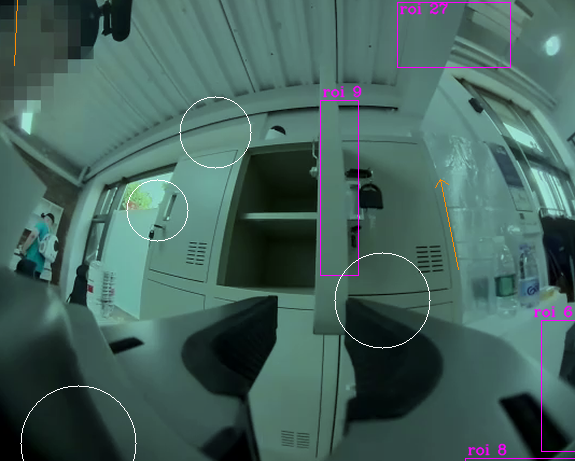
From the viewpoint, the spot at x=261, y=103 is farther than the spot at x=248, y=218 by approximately 66.1 centimetres.
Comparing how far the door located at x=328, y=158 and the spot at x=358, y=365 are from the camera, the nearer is the spot at x=358, y=365.
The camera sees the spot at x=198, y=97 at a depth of 125.3 centimetres.
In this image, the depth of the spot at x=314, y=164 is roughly 53.0 centimetres.
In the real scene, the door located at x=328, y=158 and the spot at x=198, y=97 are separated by 193.7 centimetres, point to point.
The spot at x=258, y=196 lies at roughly 60.8 centimetres from the camera.
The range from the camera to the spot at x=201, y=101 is 130.3 centimetres.
